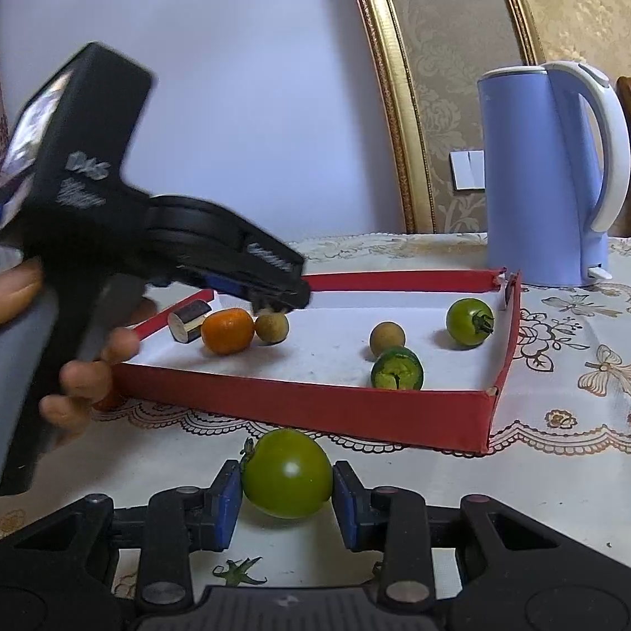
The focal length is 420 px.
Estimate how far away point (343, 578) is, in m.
0.141
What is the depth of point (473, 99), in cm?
71.4
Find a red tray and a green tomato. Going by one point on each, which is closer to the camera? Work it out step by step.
Red tray: at (249, 385), depth ≈ 23.4 cm
Green tomato: at (286, 471), depth ≈ 12.9 cm
Compare the depths: 12.9 < 23.4
Answer: green tomato
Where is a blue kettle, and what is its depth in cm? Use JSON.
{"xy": [552, 207], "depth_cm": 32.1}
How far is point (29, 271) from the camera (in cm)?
13.7
